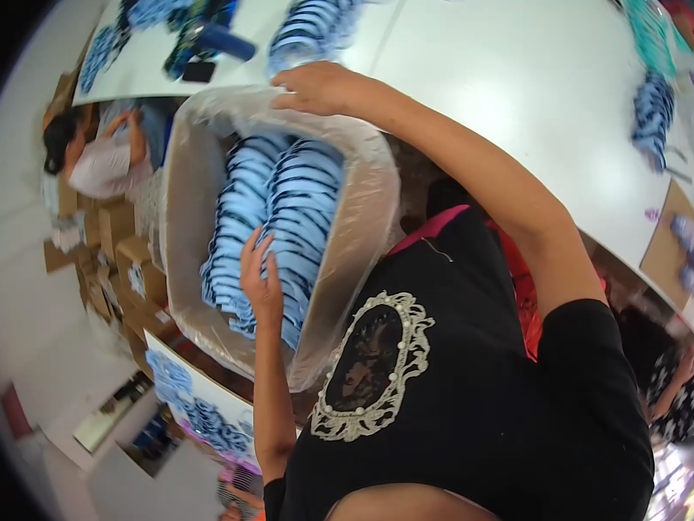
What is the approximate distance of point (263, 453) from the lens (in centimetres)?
36.2

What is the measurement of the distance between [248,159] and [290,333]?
1.367ft

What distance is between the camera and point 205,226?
2.025 feet

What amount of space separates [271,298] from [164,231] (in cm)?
31.4

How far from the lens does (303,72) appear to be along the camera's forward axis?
251mm

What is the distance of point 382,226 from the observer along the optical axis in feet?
1.547

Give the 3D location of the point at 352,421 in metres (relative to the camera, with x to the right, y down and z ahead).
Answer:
(0.002, 0.151, 0.220)

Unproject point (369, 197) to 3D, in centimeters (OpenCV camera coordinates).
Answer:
(3.2, -9.3, 38.9)

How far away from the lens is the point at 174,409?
154.7cm

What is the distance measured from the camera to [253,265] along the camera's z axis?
1.384ft

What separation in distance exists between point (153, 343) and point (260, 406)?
1.407 metres

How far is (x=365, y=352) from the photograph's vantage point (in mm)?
323

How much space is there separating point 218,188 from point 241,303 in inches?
11.37

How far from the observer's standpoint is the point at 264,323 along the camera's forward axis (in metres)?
0.434

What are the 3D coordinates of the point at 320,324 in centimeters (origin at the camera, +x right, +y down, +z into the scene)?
(-5.0, 11.7, 48.8)

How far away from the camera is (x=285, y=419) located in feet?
1.335
